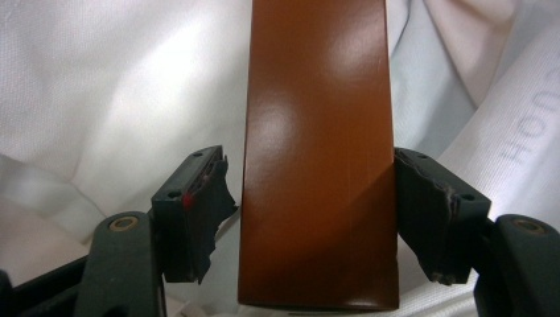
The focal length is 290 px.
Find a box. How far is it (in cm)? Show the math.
Pixel: (320, 152)
Opposite edges: (246, 155), (394, 155)
Apparent size = 394 - 246 = 148 px
Real size ≈ 4.3 cm
Depth = focal length · real size / apparent size = 290 · 4.3 / 148 = 8.4 cm
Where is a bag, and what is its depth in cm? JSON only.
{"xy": [119, 85], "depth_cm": 14.6}
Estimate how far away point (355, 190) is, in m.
0.081
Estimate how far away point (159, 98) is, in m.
0.155
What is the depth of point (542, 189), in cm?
11.2
